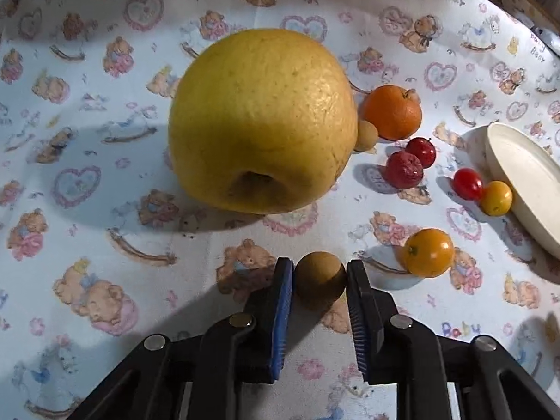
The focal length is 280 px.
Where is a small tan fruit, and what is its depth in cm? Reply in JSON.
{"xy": [368, 136], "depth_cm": 19.9}
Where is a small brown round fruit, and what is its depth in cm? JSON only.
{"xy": [319, 272], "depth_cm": 11.3}
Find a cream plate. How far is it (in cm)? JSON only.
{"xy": [550, 207], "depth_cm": 24.5}
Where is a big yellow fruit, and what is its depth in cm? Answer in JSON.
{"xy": [262, 119], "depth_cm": 9.2}
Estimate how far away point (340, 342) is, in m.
0.117
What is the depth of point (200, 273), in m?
0.120
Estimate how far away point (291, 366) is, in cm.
10.4
